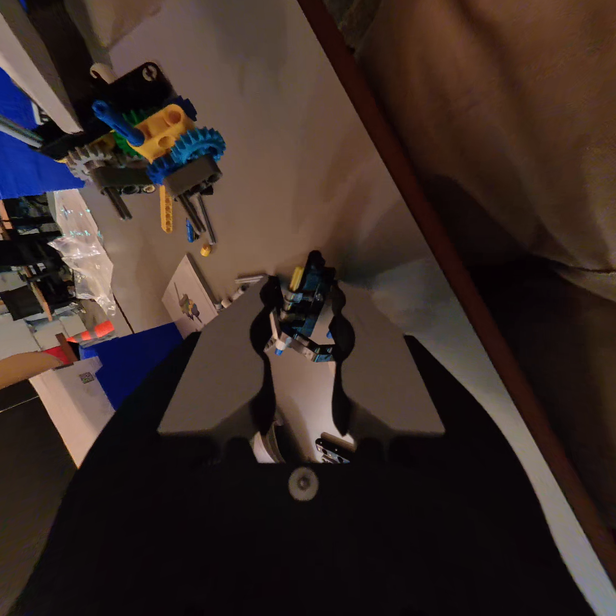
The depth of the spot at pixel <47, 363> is 38.6 cm.
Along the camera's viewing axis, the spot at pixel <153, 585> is 3.9 cm out.
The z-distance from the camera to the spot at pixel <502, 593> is 3.8 cm.
